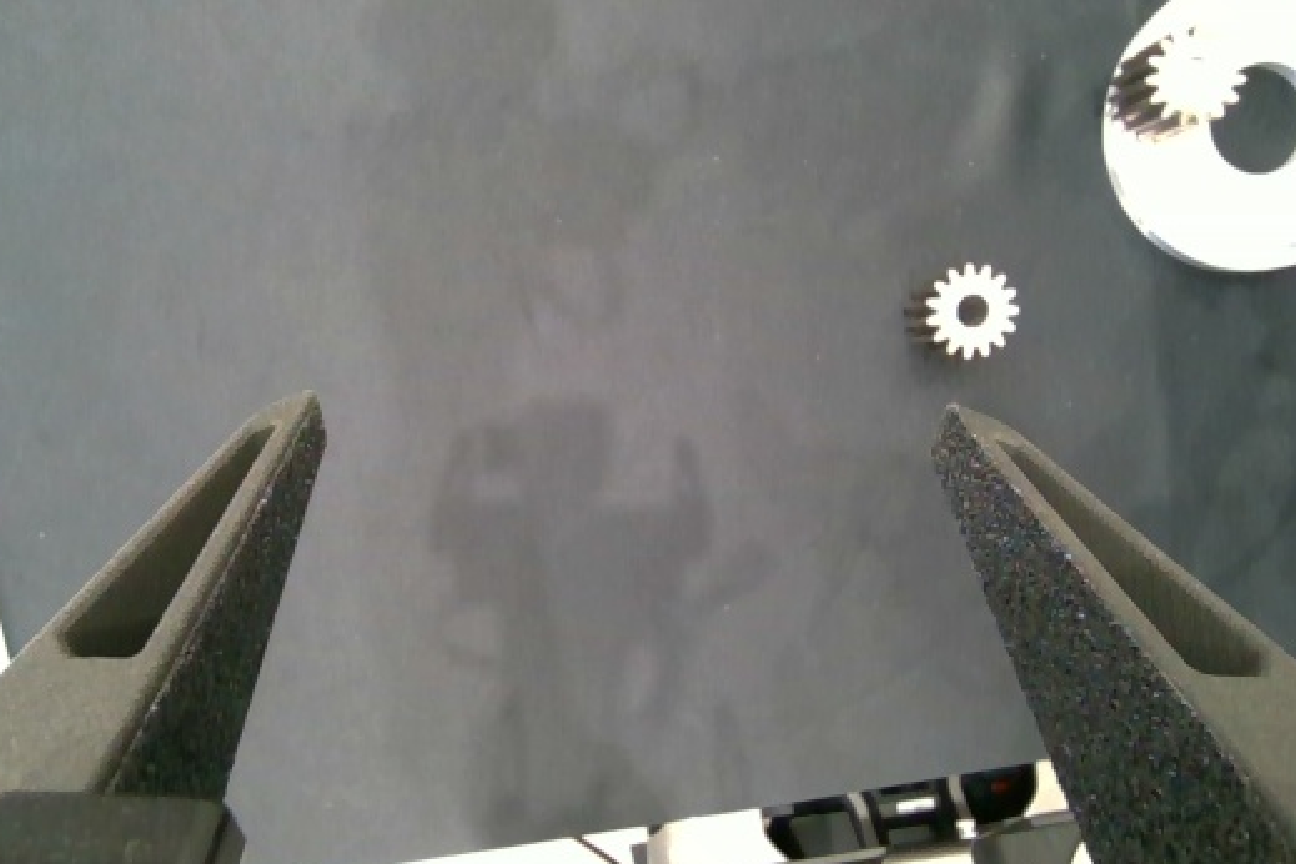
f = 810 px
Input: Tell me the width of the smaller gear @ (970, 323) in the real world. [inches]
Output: Just about 1.6 in.
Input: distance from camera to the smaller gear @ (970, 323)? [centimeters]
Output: Close to 37.5 cm.
